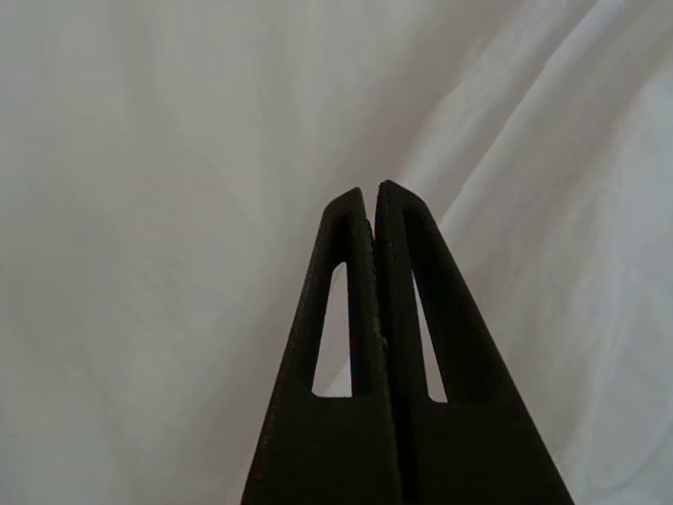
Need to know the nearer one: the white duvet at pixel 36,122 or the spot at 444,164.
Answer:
spot at 444,164
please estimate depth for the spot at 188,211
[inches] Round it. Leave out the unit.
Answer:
10
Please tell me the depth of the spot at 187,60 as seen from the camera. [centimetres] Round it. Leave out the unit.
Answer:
28
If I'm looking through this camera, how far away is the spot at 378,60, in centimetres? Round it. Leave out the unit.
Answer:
29
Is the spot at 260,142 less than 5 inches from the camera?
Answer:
nope
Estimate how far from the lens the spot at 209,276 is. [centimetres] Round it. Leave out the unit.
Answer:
26
